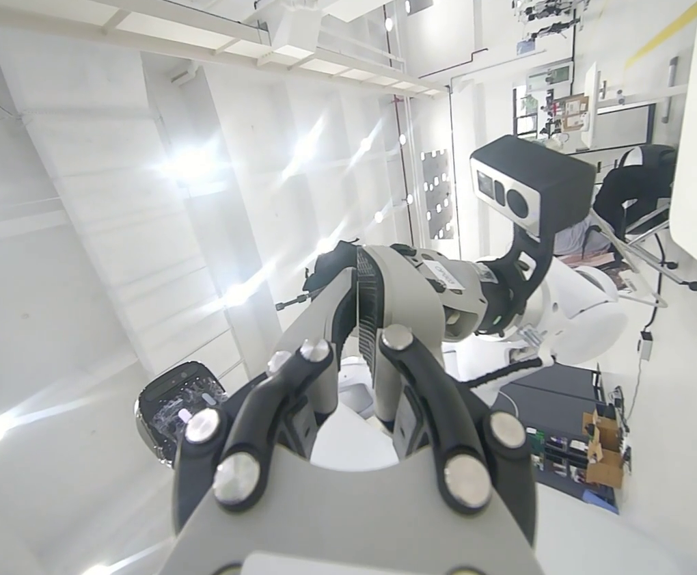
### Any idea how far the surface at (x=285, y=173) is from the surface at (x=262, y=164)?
0.46 m

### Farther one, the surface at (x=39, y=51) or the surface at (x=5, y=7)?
the surface at (x=39, y=51)

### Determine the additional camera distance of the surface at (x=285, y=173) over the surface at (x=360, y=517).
5.40 m

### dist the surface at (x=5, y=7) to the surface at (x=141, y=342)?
4.01 m

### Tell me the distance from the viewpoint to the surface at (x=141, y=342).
4.61 m

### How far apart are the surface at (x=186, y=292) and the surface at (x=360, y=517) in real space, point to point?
5.48 m

